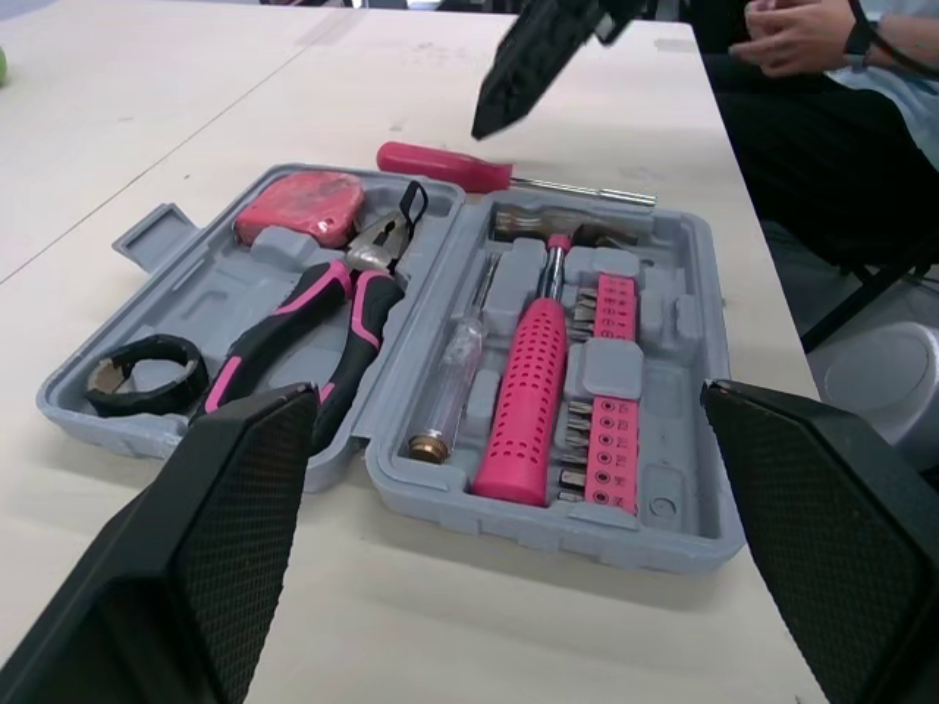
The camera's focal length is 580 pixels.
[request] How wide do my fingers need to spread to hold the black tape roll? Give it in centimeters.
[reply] 4.4 cm
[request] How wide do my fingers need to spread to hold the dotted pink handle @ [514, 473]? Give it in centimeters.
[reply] 2.1 cm
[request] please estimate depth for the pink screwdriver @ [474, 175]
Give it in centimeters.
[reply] 34.9 cm
